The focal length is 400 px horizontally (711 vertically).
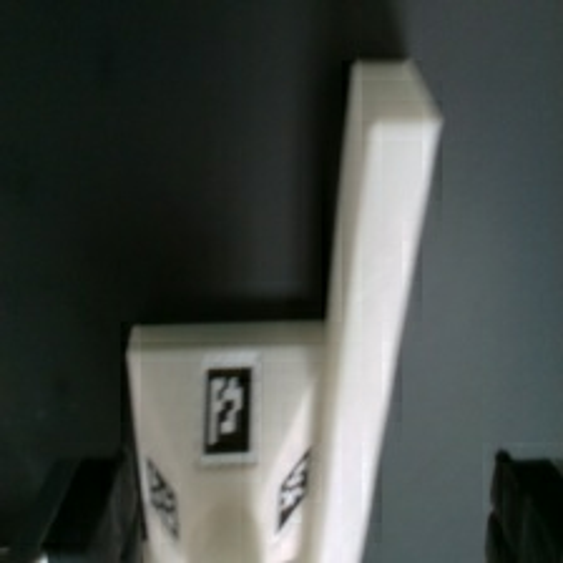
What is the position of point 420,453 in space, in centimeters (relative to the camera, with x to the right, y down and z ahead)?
(7.3, 5.4, 21.5)

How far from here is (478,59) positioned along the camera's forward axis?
144 millimetres

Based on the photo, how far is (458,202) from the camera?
164 millimetres

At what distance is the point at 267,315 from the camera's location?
0.175 meters

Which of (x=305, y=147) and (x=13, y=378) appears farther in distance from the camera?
(x=13, y=378)

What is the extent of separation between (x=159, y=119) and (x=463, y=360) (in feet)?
0.498

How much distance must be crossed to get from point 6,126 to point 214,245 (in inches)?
2.99

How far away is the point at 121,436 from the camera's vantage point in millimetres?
194

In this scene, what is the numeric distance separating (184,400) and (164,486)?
0.96 inches

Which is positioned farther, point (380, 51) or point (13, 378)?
point (13, 378)

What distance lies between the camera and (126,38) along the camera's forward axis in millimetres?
133

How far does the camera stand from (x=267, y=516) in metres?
0.172

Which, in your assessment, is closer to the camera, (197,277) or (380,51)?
(380,51)

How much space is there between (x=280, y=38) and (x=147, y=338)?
89 mm

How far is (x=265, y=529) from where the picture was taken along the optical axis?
17.1 centimetres

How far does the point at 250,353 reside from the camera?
0.552ft

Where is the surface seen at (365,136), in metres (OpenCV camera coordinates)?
(0.024, -0.024, 0.121)

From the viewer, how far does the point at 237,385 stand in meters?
0.168

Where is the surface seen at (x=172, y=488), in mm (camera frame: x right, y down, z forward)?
(-48, 50, 169)

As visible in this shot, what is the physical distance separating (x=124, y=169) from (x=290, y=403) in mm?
86

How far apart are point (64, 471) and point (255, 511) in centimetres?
10.1
